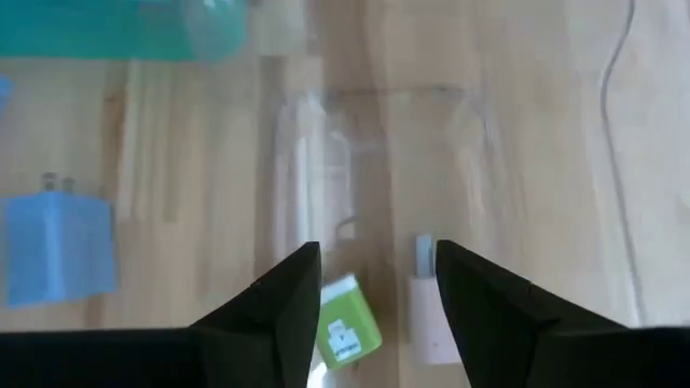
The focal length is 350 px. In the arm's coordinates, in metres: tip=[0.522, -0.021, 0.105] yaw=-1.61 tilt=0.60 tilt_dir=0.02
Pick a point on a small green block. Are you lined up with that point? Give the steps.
Small green block: at (345, 321)
Where the gripper would land if lowered vertically: (374, 266)
Offset right in the image: about -0.017 m
Offset up in the image: about -0.030 m
Image right, in the arm's axes = (cos(yaw), sin(yaw)) = (cos(-1.61), sin(-1.61)) = (-0.039, -0.999)
Image up, in the arm's axes = (-sin(yaw), cos(yaw)) = (0.999, -0.039)
Move = offset right * image right + offset up * image up = -0.017 * (-0.039, -0.999) + (-0.030) * (0.999, -0.039) = (-0.029, 0.018) m
Goal = tip + move = (0.522, -0.021) + (-0.029, 0.018) = (0.493, -0.003) m
Length of the move = sqrt((-0.029)^2 + 0.018^2) = 0.034 m
Lined up (within 0.02 m)? 0.034 >= 0.02, so no
